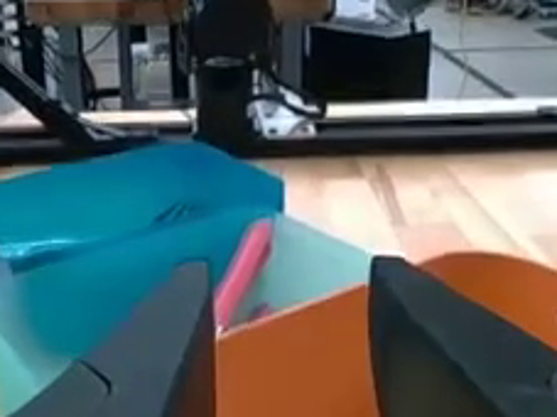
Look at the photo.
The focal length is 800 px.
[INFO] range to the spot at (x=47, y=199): 537 millimetres
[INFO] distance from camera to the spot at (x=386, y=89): 2974 millimetres
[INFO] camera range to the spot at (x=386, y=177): 699 millimetres
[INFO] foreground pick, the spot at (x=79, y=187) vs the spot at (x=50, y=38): the spot at (x=79, y=187)
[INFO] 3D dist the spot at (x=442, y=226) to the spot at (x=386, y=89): 2430 millimetres
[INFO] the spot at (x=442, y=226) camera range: 603 millimetres
